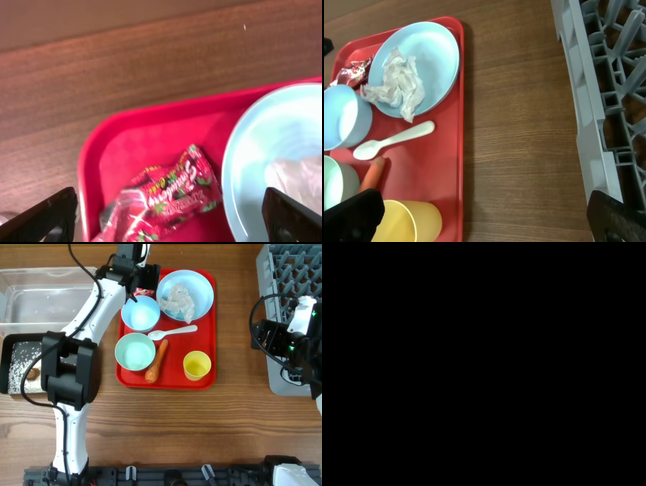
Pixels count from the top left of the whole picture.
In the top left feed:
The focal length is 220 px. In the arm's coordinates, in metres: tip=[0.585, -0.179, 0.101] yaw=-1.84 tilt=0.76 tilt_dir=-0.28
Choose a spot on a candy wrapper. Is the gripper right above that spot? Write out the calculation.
Candy wrapper: pixel (161, 195)
Where the gripper would land: (169, 194)
Error right in the image: about -0.007 m
Error up in the image: about 0.000 m
Image right, in the arm's axes = (cos(yaw), sin(yaw)) = (cos(-1.84), sin(-1.84)) = (-0.266, -0.964)
Image up, in the arm's axes = (-sin(yaw), cos(yaw)) = (0.964, -0.266)
Move = error right * image right + error up * image up = -0.007 * (-0.266, -0.964) + 0.000 * (0.964, -0.266) = (0.002, 0.007) m
Target = tip + move = (0.585, -0.179) + (0.002, 0.007) = (0.587, -0.172) m
Length of the move = sqrt(0.002^2 + 0.007^2) = 0.007 m
Lined up (within 0.02 m)? 0.007 < 0.02, so yes
